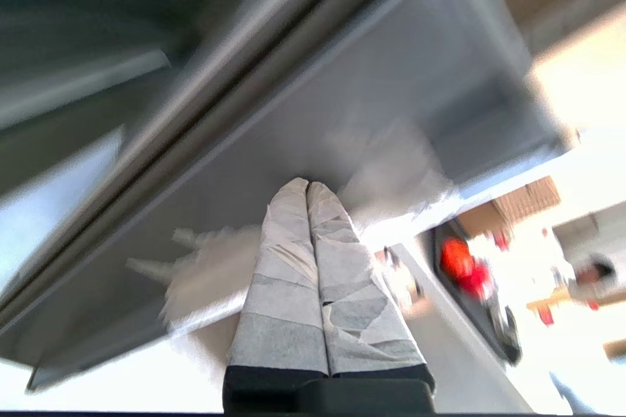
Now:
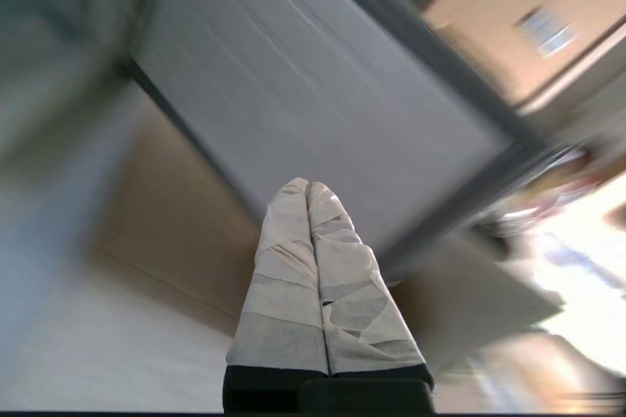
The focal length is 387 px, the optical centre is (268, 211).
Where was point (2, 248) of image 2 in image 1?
[8, 200]
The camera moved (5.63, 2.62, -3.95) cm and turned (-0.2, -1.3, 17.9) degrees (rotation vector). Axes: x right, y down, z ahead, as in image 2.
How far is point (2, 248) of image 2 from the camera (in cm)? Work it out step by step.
Match in image 1: (8, 200)
Lens distortion: small
With the camera's turn undone = (8, 200) rotated by (0.2, 1.3, -17.9) degrees = (29, 277)
Shift in y = 277 - 248 = 29 px
Pixels from centre = 277 - 211 = 66 px
Depth = (focal length * move down - pixels from centre * move ahead) / shift = (387 * 2.62 - 66 * (-3.95)) / 29 = (1013.94 - (-260.7)) / 29 = 1274.64 / 29 = 44.0 cm
